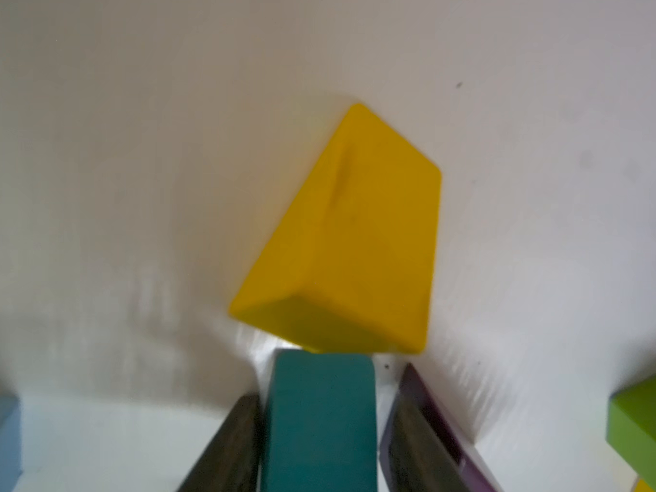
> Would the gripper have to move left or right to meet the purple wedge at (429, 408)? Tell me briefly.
Easy: right.
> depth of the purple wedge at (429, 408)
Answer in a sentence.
That's 9.1 cm.
